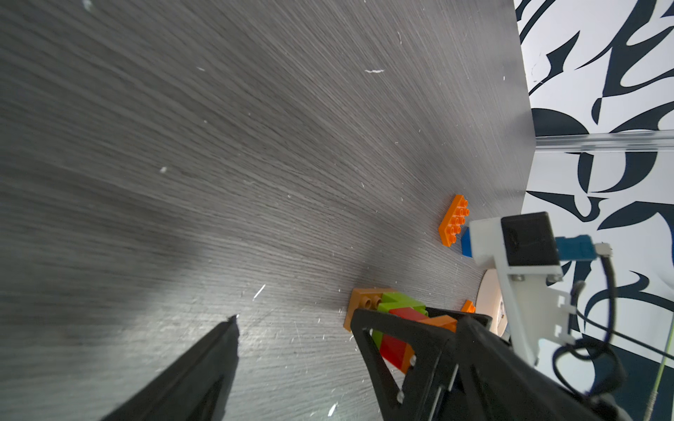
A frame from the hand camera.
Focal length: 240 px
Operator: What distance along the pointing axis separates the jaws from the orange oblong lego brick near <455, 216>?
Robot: 0.213 m
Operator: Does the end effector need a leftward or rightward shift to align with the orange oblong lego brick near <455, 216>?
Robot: right
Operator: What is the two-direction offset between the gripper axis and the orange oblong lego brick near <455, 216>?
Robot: right: 0.153 m, down: 0.071 m
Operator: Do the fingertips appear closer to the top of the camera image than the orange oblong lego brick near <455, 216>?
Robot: no
